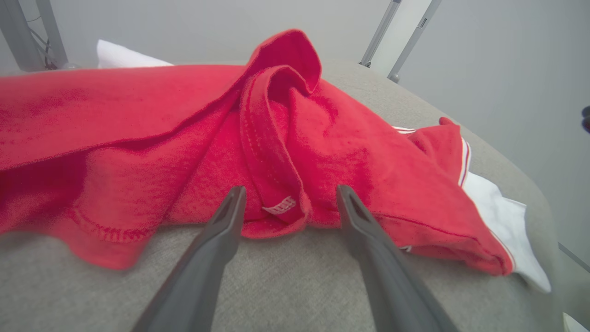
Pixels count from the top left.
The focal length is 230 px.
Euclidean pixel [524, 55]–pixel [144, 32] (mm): 1013
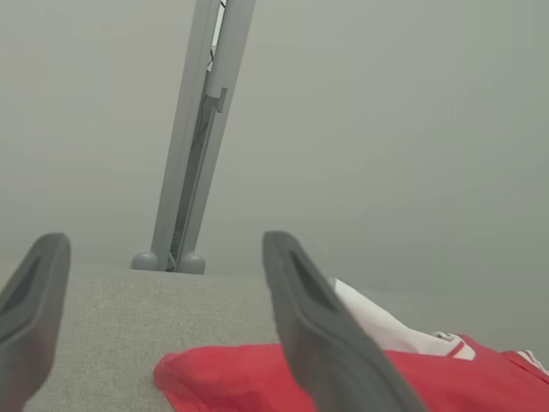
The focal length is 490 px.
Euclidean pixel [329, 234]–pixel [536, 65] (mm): 384
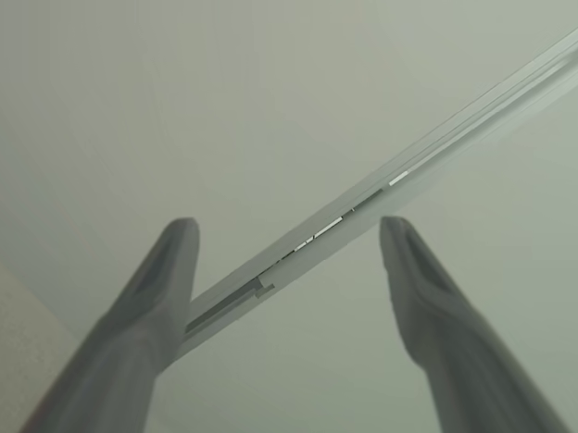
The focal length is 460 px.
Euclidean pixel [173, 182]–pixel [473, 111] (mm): 457
